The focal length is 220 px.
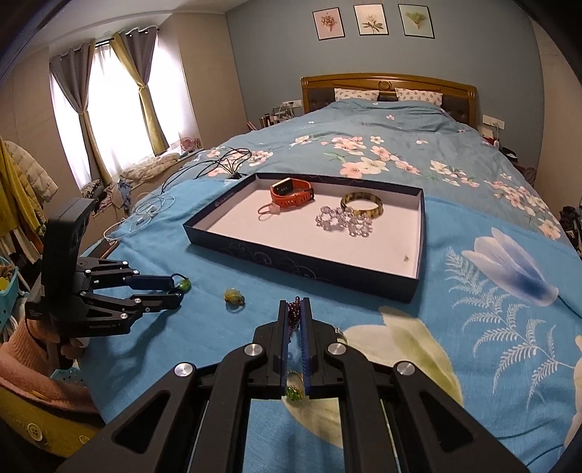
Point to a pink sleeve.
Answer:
(22,349)

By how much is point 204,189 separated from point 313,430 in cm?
48.3

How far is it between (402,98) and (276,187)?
1911 millimetres

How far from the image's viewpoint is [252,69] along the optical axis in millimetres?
2067

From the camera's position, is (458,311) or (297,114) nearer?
(458,311)

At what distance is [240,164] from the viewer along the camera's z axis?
0.91 meters

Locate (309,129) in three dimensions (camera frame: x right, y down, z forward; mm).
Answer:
(84, -612, 999)

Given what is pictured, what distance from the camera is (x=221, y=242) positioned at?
26.0 centimetres

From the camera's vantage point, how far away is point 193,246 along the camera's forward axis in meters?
0.30

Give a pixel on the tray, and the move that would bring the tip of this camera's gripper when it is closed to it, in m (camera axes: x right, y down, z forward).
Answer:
[291, 262], offset (-0.002, -0.026, 0.089)

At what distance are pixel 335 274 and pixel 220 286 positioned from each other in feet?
0.40

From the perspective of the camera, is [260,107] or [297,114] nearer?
[297,114]

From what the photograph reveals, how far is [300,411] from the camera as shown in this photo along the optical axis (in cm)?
12.7

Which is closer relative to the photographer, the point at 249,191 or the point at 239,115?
the point at 249,191

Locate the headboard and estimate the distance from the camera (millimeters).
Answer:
[389, 82], 1474 millimeters

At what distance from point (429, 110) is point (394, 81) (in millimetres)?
507

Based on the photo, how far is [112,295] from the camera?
0.24m

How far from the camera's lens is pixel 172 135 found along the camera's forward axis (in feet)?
7.13

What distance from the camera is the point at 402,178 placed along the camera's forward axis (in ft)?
1.68

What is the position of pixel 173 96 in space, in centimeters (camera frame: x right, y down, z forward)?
(-139.3, -181.6, 187.0)

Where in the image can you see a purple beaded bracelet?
(294, 313)
